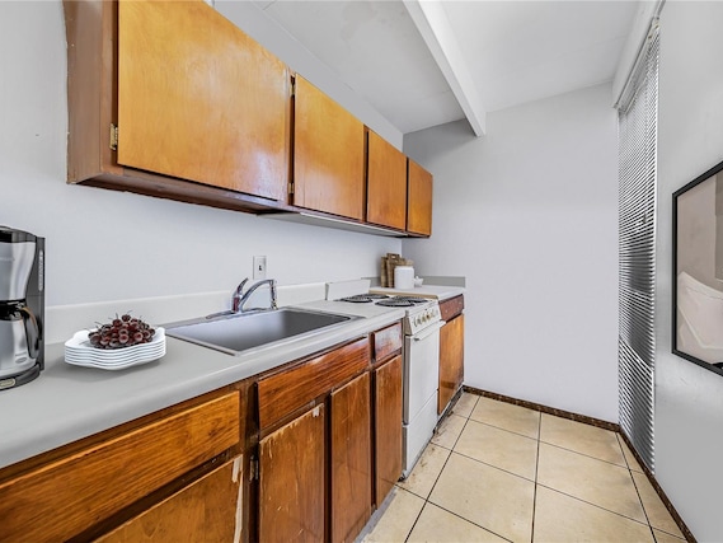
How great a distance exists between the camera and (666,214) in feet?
5.14

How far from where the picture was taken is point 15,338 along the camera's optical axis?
0.65 meters

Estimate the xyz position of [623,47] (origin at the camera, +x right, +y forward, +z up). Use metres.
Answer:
(1.68, 1.98, 1.44)

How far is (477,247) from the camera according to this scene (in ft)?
9.33

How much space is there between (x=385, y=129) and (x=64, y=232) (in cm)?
260

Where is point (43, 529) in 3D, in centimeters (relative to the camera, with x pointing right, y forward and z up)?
(-53, 51, -43)

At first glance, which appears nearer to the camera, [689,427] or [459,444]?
[689,427]

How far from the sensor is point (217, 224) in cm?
148

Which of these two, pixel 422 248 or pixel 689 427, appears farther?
pixel 422 248

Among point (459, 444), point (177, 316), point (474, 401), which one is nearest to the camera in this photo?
point (177, 316)

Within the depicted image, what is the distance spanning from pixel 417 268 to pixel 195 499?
2.69 metres

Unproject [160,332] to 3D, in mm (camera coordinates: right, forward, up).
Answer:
(-570, 868, -173)

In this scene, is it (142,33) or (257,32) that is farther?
(257,32)

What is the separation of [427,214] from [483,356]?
1.41 meters

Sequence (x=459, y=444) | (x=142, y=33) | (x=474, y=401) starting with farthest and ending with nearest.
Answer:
1. (x=474, y=401)
2. (x=459, y=444)
3. (x=142, y=33)

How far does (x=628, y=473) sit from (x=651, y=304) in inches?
39.4

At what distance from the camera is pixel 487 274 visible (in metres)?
2.80

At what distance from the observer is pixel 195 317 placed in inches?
54.1

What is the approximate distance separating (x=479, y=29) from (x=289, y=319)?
2042 millimetres

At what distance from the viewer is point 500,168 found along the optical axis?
2736 mm

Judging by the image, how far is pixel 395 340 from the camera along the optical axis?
1.59m

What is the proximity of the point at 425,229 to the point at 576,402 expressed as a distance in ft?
6.07

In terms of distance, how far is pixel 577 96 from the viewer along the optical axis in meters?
2.42
